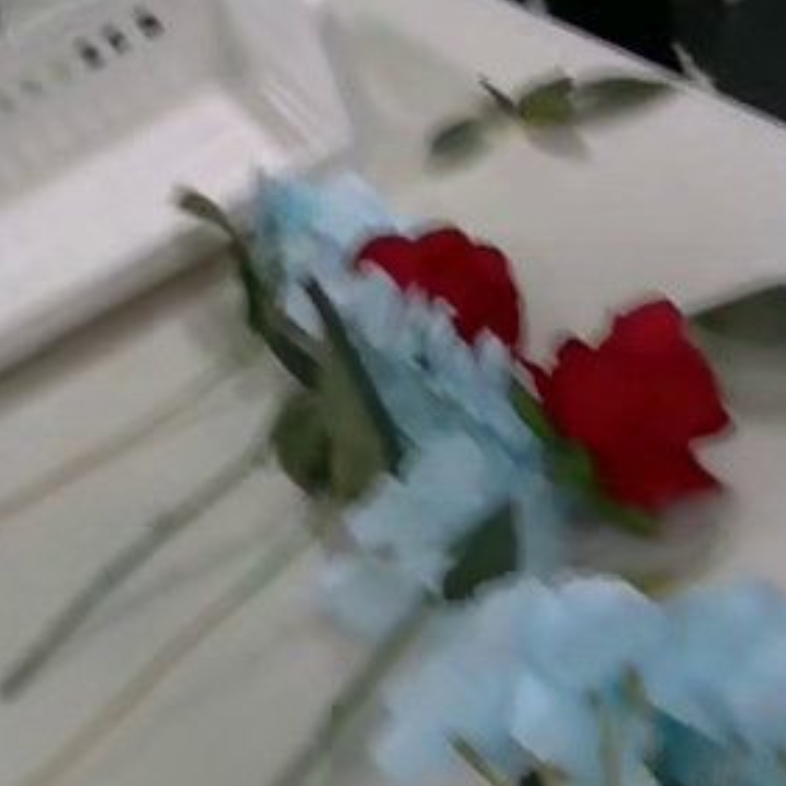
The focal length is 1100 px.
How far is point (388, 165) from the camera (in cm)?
72.4
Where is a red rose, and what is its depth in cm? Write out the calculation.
Location: (478, 288)
Endpoints: (397, 235), (522, 323)
Span in the image = √((522 - 397)² + (323 - 235)²) = 153 px
Physical span ≈ 7.0 cm
Depth = focal length × physical span / span in the image = 1100 × 7.0 / 153 = 50.3 cm
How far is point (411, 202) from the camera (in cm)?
68.6
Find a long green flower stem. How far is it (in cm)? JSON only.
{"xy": [347, 709], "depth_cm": 44.3}
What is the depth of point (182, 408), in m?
0.62
